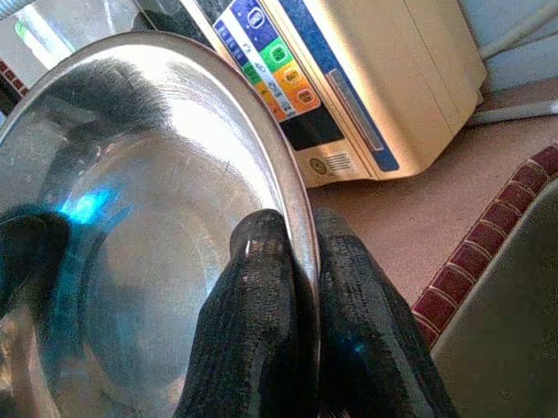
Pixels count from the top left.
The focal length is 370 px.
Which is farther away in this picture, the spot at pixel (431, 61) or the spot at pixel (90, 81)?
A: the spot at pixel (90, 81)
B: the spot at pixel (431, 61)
B: the spot at pixel (431, 61)

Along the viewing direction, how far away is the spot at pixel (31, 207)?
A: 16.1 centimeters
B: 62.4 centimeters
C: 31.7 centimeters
A: 16.1 centimeters

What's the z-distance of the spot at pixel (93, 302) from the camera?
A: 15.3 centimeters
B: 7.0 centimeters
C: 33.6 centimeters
A: 15.3 centimeters

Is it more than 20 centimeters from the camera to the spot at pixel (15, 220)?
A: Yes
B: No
B: No

